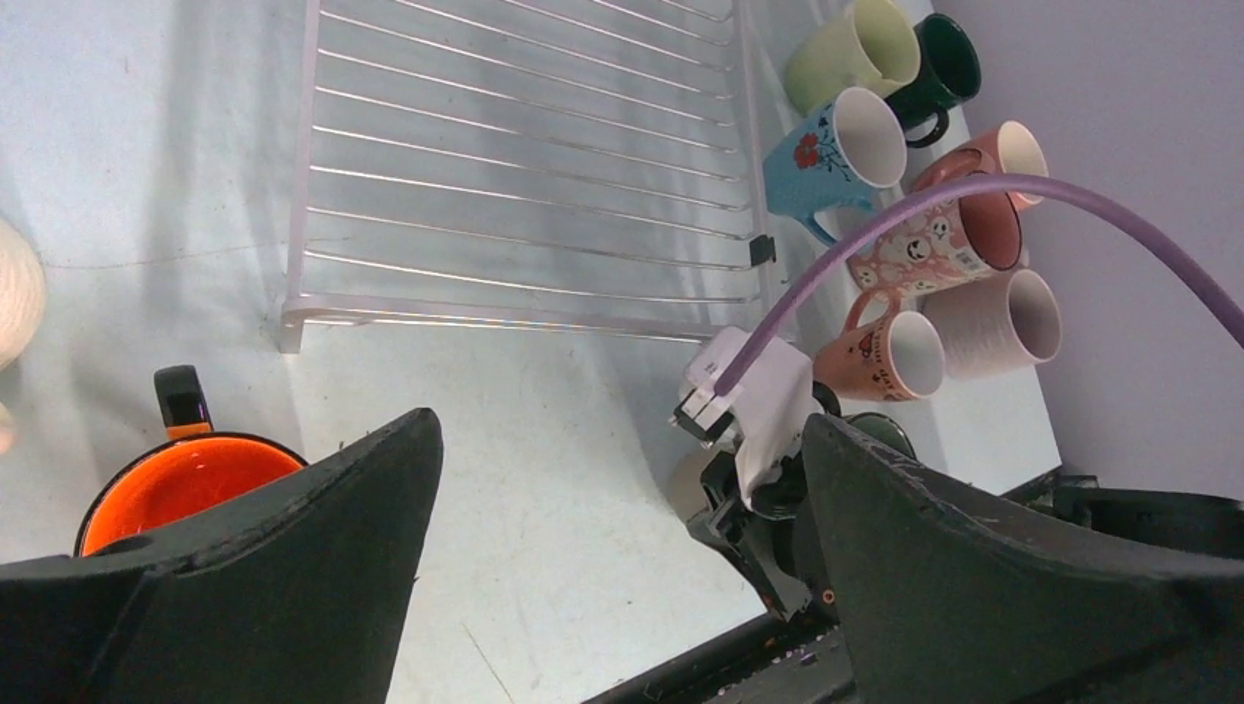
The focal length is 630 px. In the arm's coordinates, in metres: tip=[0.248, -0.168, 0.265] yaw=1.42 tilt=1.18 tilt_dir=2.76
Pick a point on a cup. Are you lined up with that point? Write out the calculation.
Cup: at (839, 160)
Spot straight below the gripper: (407, 477)
Offset right in the picture ~ 0.270 m
Offset up in the picture ~ 0.231 m
Picture right, in the arm's axes = (cos(yaw), sin(yaw)) = (cos(1.42), sin(1.42)) = (0.150, 0.989)
Picture up, in the arm's axes = (-sin(yaw), cos(yaw)) = (-0.989, 0.150)
Move = offset right * picture right + offset up * picture up = 0.270 * (0.150, 0.989) + 0.231 * (-0.989, 0.150) = (-0.188, 0.302) m
Target = tip + move = (0.248, -0.168) + (-0.188, 0.302) = (0.060, 0.134) m
Length of the move = sqrt((-0.188)**2 + 0.302**2) = 0.356 m
Lined up (within 0.02 m)? 0.356 >= 0.02, so no
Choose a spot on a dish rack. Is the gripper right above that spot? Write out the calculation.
Dish rack: at (528, 191)
Spot straight below the gripper: (407, 477)
Offset right in the picture ~ 0.066 m
Offset up in the picture ~ 0.200 m
Picture right, in the arm's axes = (cos(yaw), sin(yaw)) = (cos(1.42), sin(1.42)) = (0.150, 0.989)
Picture up, in the arm's axes = (-sin(yaw), cos(yaw)) = (-0.989, 0.150)
Move = offset right * picture right + offset up * picture up = 0.066 * (0.150, 0.989) + 0.200 * (-0.989, 0.150) = (-0.188, 0.095) m
Target = tip + move = (0.248, -0.168) + (-0.188, 0.095) = (0.060, -0.073) m
Length of the move = sqrt((-0.188)**2 + 0.095**2) = 0.211 m
Lined up (within 0.02 m)? 0.211 >= 0.02, so no
